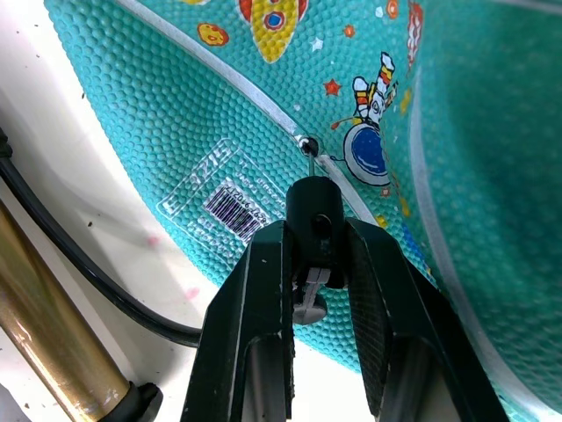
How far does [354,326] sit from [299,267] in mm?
20

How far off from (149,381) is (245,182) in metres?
0.15

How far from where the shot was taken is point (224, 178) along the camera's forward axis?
0.386 feet

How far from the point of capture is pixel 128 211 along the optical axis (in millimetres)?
177

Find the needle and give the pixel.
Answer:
(308, 157)

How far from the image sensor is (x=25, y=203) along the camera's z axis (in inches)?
6.80

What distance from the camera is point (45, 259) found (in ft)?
0.60

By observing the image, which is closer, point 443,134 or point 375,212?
point 443,134

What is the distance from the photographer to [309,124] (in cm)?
12.4

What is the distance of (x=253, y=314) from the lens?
6.3 centimetres

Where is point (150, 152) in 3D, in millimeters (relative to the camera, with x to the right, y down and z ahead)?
(-41, -17, 107)

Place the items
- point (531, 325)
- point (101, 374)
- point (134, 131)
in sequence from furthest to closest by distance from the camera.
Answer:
point (101, 374)
point (134, 131)
point (531, 325)

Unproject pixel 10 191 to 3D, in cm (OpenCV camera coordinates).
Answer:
(-14.4, -0.8, 17.8)

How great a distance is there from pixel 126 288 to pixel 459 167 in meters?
0.18

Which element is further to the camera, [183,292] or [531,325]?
[183,292]

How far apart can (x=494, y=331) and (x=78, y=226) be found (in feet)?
0.62

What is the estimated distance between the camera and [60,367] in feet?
0.56

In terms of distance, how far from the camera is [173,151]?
0.358 feet
